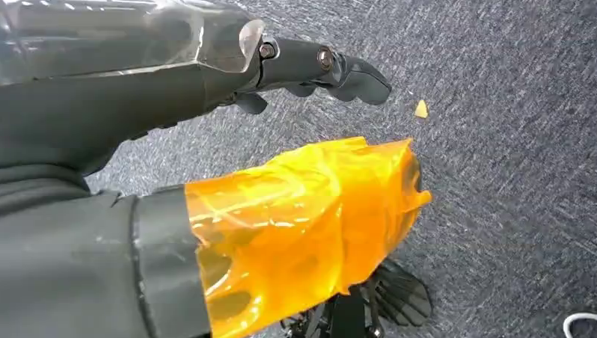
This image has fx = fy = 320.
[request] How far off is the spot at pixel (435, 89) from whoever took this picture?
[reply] About 21.7 inches.
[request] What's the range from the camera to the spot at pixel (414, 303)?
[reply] About 21.2 inches.
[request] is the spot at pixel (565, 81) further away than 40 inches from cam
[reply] No.
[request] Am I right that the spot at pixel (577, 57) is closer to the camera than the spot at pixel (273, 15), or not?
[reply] Yes.
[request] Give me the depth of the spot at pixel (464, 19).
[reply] About 21.0 inches.
